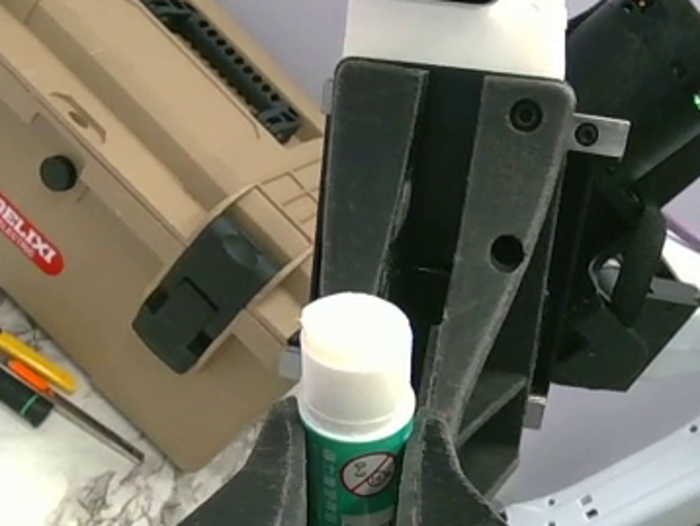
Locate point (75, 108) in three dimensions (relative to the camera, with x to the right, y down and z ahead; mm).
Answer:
(-169, -94, 493)

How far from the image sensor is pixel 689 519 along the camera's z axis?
480 mm

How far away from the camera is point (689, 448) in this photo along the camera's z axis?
49.0 cm

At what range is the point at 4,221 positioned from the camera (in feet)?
1.848

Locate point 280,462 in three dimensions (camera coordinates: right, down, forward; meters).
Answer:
(-0.010, 0.029, 0.110)

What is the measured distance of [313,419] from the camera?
120mm

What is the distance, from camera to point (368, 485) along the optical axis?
0.398 feet

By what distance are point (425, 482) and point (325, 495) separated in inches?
0.54

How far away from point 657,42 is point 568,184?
7.5 cm

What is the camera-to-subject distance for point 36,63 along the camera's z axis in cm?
49.5

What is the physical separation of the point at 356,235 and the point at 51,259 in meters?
0.427

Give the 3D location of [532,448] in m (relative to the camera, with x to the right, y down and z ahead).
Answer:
(0.209, 0.212, 0.851)

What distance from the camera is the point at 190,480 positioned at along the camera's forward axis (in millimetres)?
587

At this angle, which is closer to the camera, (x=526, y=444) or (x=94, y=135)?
(x=94, y=135)

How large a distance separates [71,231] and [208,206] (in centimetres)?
11.3

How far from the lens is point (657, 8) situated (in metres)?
0.243

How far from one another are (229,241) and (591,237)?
0.807 feet

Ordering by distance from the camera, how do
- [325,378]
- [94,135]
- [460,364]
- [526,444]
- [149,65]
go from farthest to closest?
[526,444] > [149,65] > [94,135] > [460,364] > [325,378]

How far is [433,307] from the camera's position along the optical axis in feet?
0.669

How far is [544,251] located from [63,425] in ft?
1.500

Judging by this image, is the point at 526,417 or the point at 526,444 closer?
the point at 526,417

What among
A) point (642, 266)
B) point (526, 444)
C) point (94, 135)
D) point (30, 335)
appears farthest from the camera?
point (526, 444)

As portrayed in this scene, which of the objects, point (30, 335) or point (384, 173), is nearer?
point (384, 173)
